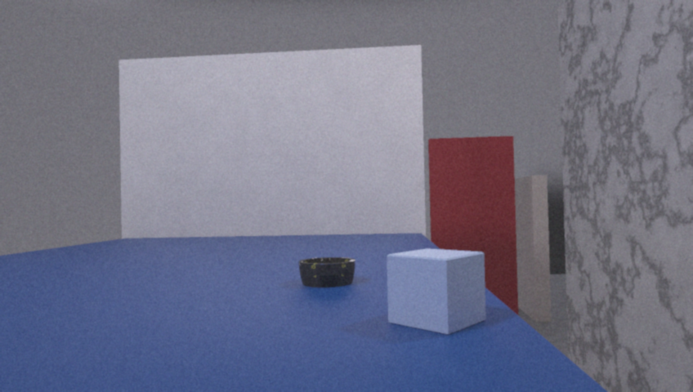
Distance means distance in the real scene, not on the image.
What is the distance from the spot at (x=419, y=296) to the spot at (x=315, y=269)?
0.172 m.
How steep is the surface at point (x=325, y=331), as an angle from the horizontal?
0 degrees.
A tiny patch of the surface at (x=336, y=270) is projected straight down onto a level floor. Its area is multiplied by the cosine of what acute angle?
85 degrees.
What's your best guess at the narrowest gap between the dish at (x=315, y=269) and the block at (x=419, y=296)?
0.124 m.
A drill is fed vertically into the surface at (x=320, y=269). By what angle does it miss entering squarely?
86 degrees.
